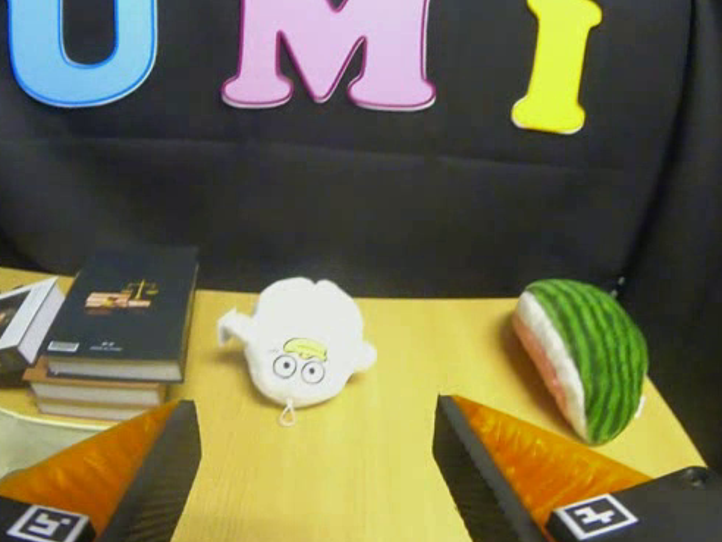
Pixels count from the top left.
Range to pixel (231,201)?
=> Pixel (231,201) is at a depth of 32.0 inches.
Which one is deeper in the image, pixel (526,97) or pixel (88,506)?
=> Of the pair pixel (88,506) and pixel (526,97), the one farther out is pixel (526,97).
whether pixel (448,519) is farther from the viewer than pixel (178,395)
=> no
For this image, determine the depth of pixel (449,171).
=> Pixel (449,171) lies at roughly 33.3 inches from the camera.
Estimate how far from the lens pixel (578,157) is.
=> Pixel (578,157) has a depth from the camera of 34.5 inches.
